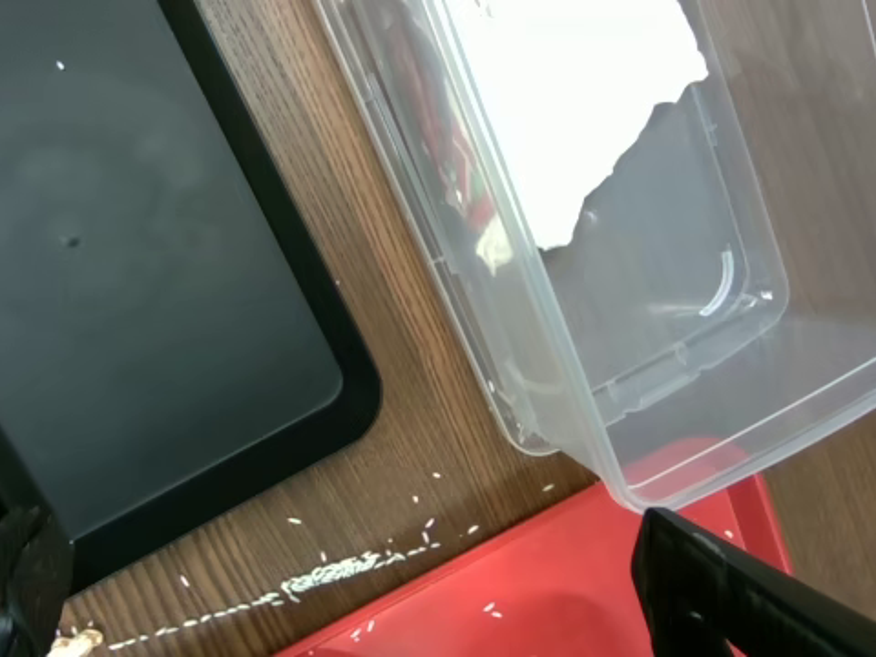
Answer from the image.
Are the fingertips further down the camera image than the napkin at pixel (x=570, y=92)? Yes.
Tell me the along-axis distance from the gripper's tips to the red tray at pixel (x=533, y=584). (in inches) 6.3 inches or so.
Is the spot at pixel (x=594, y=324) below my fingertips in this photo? No.
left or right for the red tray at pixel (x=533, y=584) Right, that's it.
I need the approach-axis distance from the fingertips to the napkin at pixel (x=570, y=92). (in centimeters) About 24.6 centimeters along the axis.
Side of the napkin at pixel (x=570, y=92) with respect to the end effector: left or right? Right for the napkin at pixel (x=570, y=92).
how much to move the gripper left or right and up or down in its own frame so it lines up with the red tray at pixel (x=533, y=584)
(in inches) The gripper should go 4.0 inches right and 7.8 inches down.
